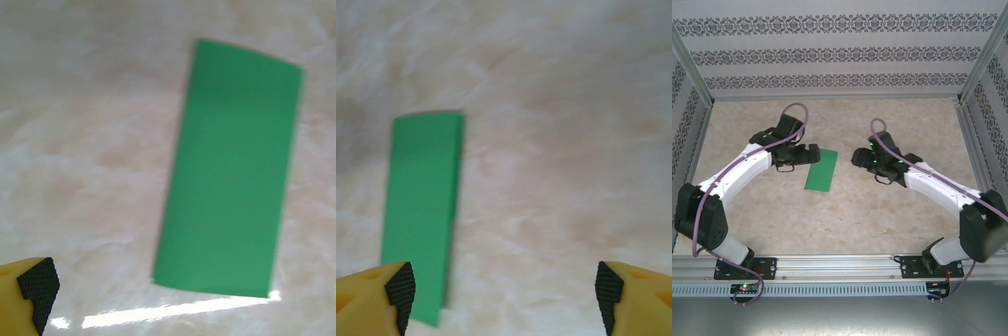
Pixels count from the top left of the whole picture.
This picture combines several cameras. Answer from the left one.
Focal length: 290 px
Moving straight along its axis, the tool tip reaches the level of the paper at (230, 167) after 14.3 cm.
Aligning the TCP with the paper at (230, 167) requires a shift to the right.
